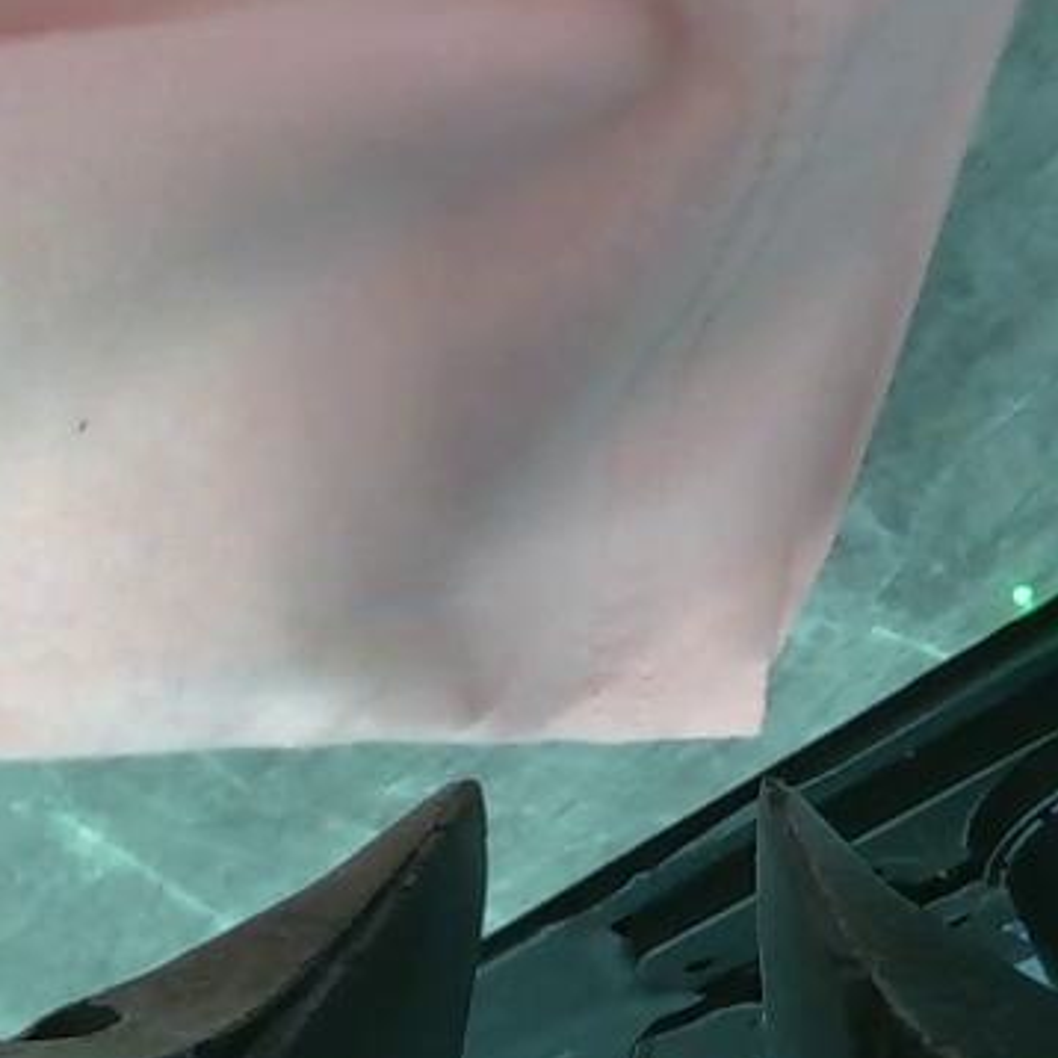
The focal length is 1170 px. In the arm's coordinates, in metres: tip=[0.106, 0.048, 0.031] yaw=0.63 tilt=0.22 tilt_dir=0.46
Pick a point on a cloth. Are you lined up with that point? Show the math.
Cloth: pixel (211, 353)
Spot straight below the gripper: (584, 661)
Gap right in the image ≈ -0.034 m
Gap up in the image ≈ 0.059 m
Image right, in the arm's axes = (cos(yaw), sin(yaw)) = (cos(0.63), sin(0.63)) = (0.808, 0.589)
Image up, in the arm's axes = (-sin(yaw), cos(yaw)) = (-0.589, 0.808)
Move = gap right × image right + gap up × image up = -0.034 × (0.808, 0.589) + 0.059 × (-0.589, 0.808) = (-0.062, 0.028) m
New position = tip + move = (0.106, 0.048) + (-0.062, 0.028) = (0.044, 0.076) m
Distance to move = √((-0.062)² + 0.028²) = 0.068 m
Lined up (within 0.02 m)? 0.068 ≥ 0.02, so no
